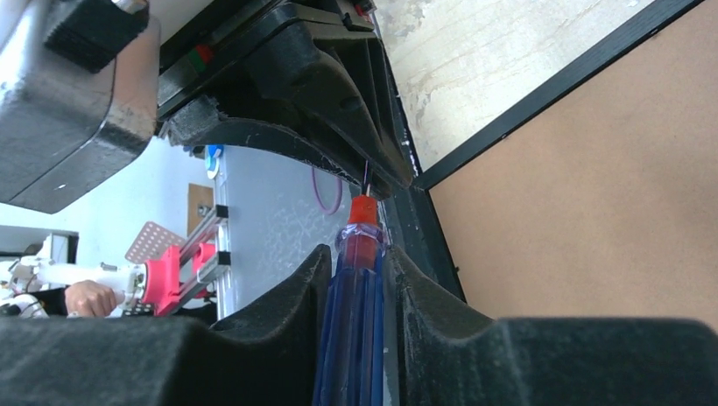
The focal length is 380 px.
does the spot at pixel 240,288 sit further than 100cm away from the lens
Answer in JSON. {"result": false}
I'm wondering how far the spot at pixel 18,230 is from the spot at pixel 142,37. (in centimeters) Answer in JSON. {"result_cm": 293}
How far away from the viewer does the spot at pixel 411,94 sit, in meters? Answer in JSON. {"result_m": 0.45}
